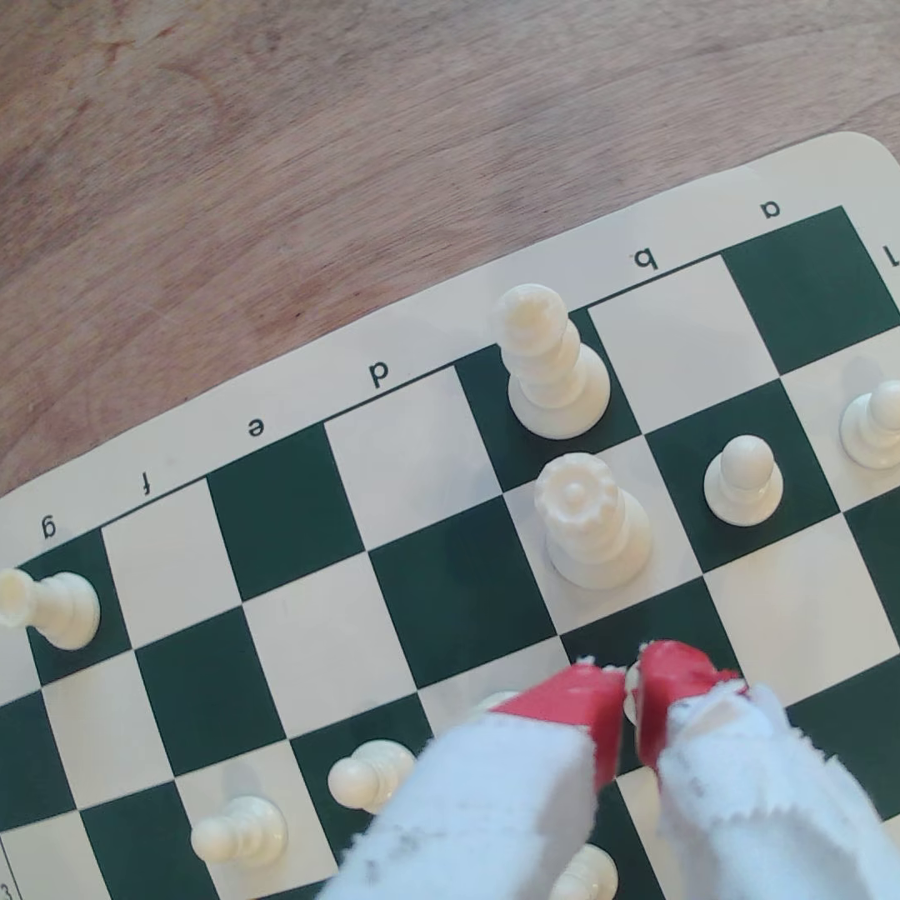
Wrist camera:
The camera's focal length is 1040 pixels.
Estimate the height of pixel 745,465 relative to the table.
Approx. 1.2 in
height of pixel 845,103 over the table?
Approx. 0.0 in
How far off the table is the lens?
Approx. 9.7 in
